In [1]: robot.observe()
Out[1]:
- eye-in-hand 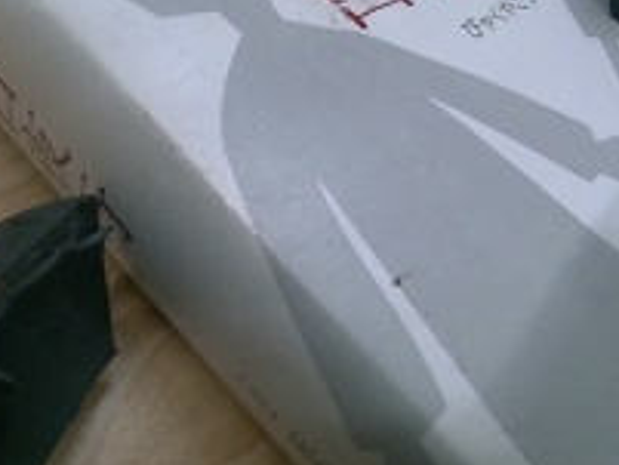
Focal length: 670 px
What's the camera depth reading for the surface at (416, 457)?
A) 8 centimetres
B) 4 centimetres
A)
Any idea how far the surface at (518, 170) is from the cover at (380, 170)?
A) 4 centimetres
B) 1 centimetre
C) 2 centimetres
C)
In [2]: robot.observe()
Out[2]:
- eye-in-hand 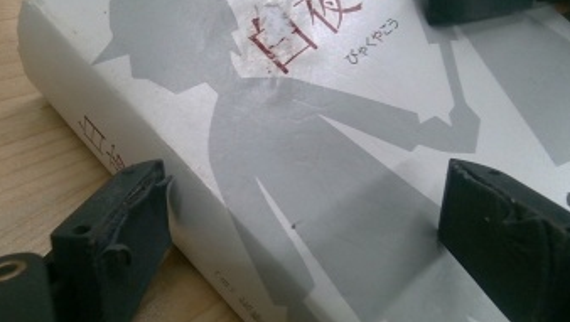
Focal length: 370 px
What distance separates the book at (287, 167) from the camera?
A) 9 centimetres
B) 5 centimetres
A)
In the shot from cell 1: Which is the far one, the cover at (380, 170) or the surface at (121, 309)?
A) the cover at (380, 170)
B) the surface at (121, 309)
B)
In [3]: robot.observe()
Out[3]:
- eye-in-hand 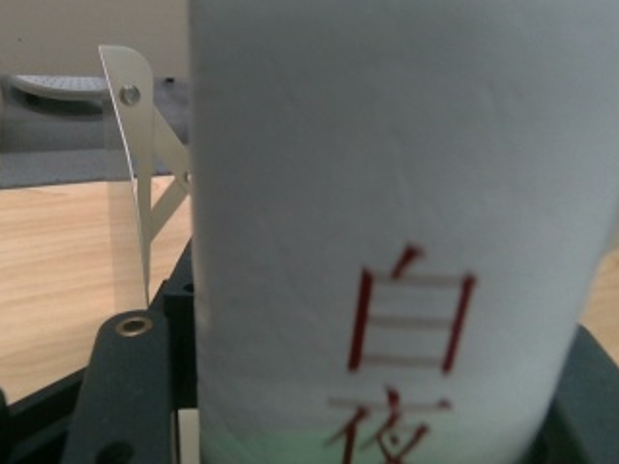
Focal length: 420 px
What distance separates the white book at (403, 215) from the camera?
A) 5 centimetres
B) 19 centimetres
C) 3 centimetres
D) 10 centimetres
A)
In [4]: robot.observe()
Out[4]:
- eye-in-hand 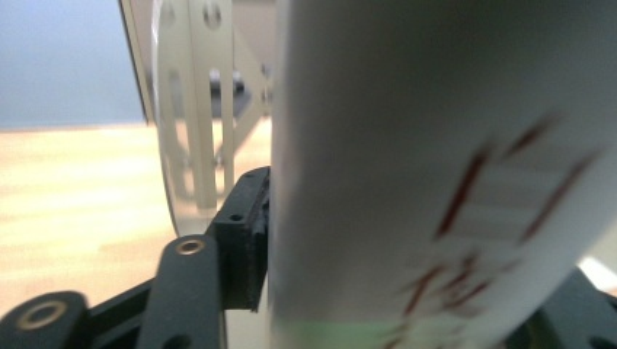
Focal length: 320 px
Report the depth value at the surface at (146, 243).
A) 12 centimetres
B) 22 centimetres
B)
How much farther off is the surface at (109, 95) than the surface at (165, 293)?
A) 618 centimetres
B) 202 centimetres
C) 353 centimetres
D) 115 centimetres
D)
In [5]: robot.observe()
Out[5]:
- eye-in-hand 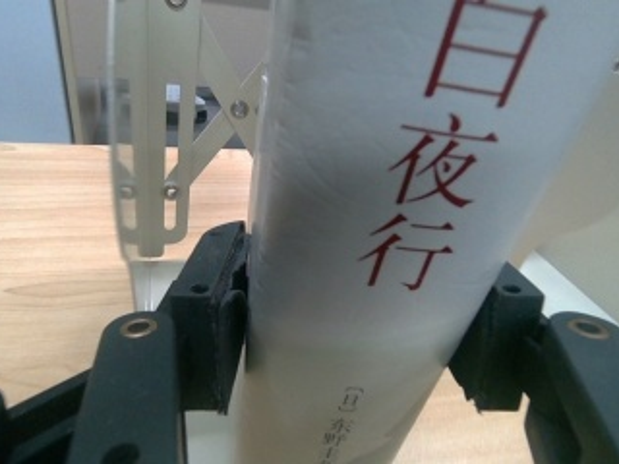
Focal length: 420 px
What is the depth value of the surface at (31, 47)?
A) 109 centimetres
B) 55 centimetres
A)
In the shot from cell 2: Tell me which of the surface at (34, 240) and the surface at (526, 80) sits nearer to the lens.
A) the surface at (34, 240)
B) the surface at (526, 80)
A)
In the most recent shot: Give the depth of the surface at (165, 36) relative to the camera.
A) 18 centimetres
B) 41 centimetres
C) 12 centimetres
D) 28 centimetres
A)
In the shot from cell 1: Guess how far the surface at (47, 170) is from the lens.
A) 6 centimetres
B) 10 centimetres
B)
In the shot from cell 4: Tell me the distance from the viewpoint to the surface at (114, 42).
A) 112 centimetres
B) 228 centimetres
A)
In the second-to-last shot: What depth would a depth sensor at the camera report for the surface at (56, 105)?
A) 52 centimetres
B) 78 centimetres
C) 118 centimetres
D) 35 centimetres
C)
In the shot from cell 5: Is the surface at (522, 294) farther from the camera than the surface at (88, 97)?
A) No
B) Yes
A)
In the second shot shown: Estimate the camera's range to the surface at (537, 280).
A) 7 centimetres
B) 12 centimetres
A)
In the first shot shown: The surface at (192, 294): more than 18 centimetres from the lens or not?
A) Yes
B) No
B)
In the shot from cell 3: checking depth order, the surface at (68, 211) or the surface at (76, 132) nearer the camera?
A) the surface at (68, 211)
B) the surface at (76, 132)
A)
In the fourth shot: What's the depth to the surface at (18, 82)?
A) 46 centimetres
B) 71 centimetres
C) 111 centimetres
C)
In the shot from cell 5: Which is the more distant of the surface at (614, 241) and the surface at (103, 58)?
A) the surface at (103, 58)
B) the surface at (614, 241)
A)
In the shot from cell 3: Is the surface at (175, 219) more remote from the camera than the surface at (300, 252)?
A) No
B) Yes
B)
